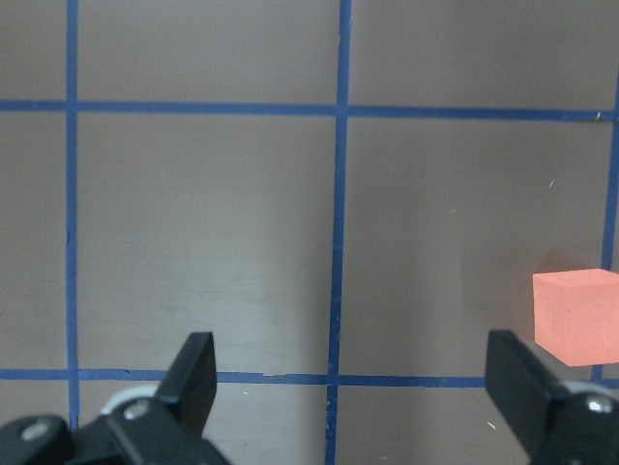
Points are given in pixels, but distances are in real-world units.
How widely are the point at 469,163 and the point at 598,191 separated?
0.382 feet

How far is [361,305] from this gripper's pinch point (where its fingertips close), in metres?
0.253

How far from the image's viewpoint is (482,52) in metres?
0.388

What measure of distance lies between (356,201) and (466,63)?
0.151 metres

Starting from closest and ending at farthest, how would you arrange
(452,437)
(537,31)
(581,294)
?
(581,294) → (537,31) → (452,437)

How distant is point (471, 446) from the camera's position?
418 millimetres

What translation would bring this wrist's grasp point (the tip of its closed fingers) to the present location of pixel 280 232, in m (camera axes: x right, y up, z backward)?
(-0.045, 0.037, -0.245)

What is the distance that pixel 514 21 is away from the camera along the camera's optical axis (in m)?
0.386

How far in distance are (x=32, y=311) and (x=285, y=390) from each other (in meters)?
0.243

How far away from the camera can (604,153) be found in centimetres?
39.4

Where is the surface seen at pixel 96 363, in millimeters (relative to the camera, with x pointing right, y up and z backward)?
(-204, -122, -416)

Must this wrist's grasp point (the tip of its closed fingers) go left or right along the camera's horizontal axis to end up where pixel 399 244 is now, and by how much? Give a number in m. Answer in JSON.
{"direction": "right", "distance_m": 0.062}

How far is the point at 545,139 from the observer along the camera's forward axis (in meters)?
0.393

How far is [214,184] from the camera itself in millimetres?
401

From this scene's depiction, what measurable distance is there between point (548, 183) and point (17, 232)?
1.560 feet

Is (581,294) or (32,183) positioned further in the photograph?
(32,183)

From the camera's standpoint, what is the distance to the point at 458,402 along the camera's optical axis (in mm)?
415

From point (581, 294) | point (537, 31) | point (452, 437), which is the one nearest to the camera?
point (581, 294)

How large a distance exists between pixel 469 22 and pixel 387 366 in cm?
31.0

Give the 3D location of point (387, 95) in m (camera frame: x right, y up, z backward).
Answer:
(0.061, 0.117, -0.392)

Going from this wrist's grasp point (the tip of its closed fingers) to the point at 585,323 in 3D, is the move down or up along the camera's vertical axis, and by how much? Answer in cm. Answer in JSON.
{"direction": "down", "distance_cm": 3.2}

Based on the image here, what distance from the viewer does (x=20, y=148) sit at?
400 millimetres

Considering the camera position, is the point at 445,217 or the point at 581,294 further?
the point at 445,217

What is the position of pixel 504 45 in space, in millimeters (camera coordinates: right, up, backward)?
(161, 159, -387)

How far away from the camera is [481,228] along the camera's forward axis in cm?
40.1

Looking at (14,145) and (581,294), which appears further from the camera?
(14,145)

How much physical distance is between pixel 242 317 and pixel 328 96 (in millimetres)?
211
